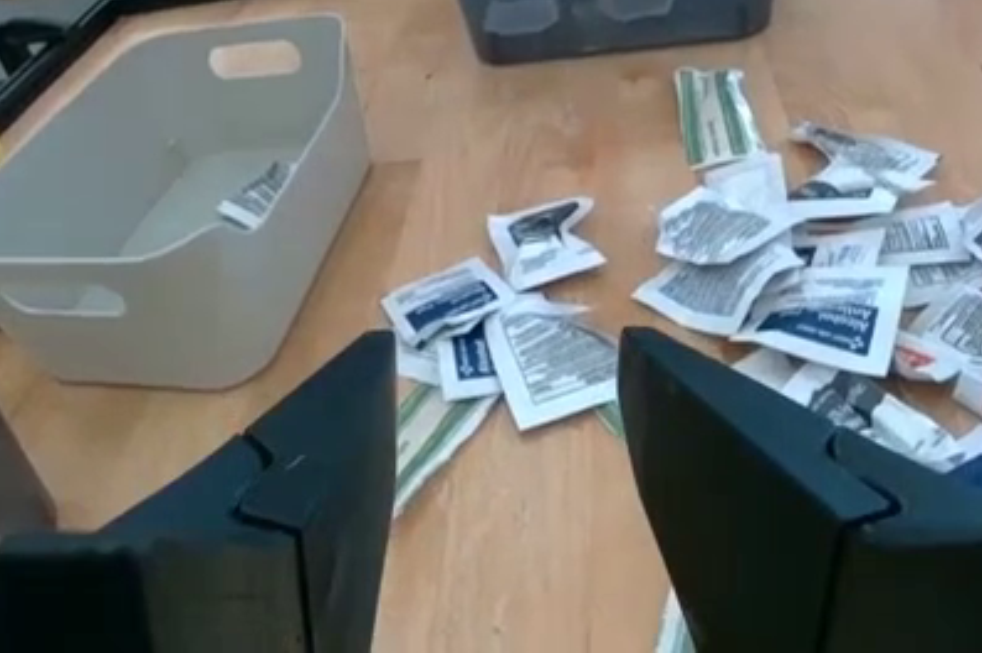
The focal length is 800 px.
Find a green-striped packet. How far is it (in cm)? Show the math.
Position in the image: (713, 107)
Edges: (680, 121), (747, 104)
Apparent size = √((747 - 680)² + (121 - 104)²) = 69 px
Actual size ≈ 3.5 cm
Distance from the camera = focal length · actual size / apparent size = 800 · 3.5 / 69 = 40.6 cm
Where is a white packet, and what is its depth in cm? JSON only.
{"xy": [545, 253], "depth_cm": 34.0}
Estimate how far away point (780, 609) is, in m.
0.068
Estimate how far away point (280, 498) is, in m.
0.063
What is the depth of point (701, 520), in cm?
8.2
